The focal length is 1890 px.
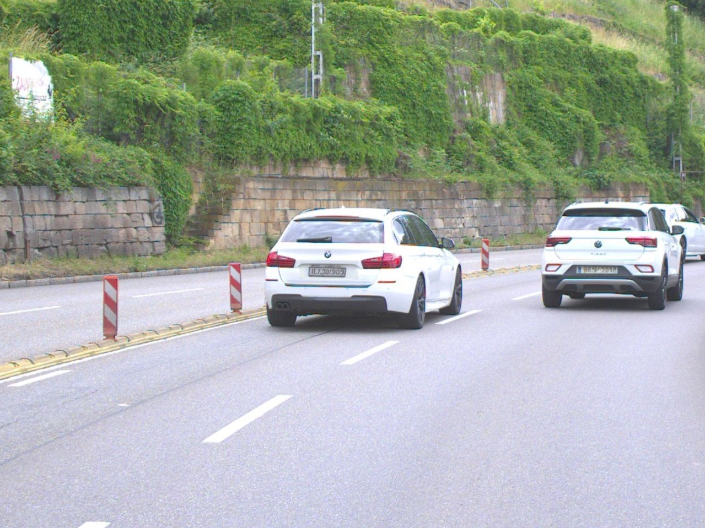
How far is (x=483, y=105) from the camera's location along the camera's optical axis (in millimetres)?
61133

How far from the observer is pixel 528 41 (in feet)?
214

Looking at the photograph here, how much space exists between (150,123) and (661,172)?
110 ft

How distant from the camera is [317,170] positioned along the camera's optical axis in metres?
48.7

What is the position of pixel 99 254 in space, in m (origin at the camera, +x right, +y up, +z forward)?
(-4.94, 0.18, 36.91)

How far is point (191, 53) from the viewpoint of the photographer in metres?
48.1

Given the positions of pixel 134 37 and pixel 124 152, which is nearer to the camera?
pixel 124 152

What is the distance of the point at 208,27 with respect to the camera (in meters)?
48.5

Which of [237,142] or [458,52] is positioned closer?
[237,142]

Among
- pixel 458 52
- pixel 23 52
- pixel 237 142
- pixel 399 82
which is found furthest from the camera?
pixel 458 52

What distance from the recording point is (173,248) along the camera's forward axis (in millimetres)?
40274

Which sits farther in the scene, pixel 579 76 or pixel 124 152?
pixel 579 76

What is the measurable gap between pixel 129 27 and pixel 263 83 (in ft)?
11.4

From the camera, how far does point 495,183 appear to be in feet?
192

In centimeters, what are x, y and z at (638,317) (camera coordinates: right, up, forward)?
(386, -73, 2548)

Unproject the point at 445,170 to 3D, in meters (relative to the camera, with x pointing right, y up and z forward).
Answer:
(2.79, 2.80, 56.89)

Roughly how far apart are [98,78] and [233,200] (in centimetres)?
534

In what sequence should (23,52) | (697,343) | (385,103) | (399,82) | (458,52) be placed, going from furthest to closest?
1. (458,52)
2. (399,82)
3. (385,103)
4. (23,52)
5. (697,343)

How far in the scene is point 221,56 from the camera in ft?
152

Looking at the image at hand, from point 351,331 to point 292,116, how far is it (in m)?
24.8

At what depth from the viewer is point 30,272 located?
33406mm

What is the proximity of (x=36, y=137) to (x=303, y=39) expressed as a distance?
67.8 ft

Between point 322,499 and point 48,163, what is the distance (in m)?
25.8
